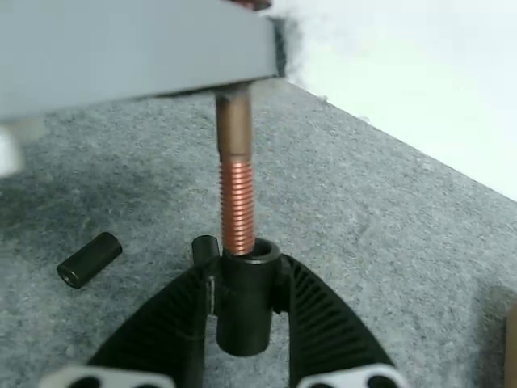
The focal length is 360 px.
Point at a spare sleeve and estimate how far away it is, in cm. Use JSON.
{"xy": [89, 259], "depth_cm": 21.6}
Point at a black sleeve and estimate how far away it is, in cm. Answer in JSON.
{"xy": [245, 303], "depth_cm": 11.7}
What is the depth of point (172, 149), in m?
0.332
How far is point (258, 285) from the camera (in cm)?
11.6
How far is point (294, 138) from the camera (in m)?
0.399
